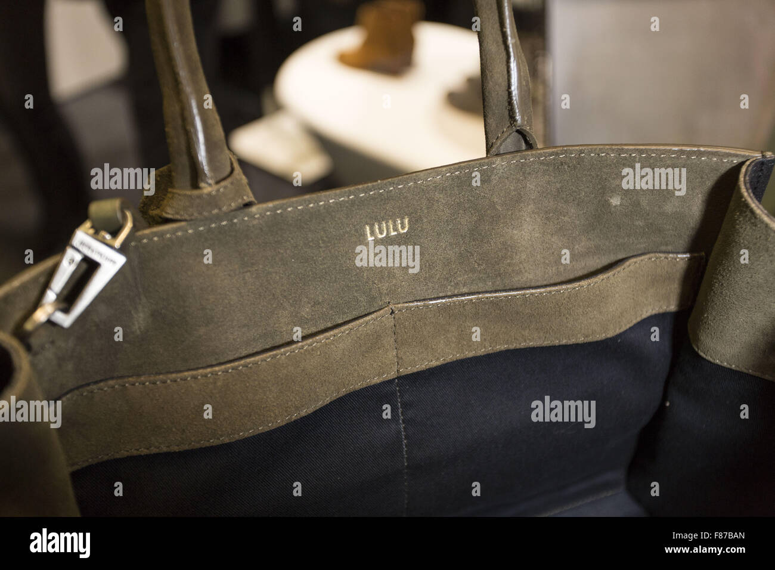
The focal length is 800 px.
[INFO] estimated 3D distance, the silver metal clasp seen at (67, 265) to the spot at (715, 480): 32 cm.
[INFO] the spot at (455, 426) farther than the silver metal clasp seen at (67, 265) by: 9 cm.
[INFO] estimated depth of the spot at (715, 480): 41 cm.
